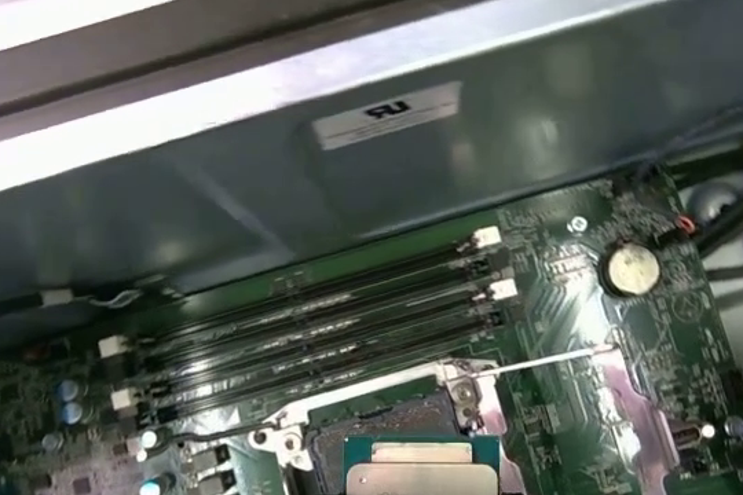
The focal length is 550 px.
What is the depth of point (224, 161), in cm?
11.2
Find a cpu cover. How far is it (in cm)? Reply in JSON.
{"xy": [637, 418], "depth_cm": 16.7}
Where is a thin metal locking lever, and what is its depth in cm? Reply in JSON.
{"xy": [553, 359], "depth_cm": 21.7}
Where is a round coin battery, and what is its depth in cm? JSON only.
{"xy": [628, 266], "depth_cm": 21.3}
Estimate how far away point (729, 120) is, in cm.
19.8
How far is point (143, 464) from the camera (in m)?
0.216
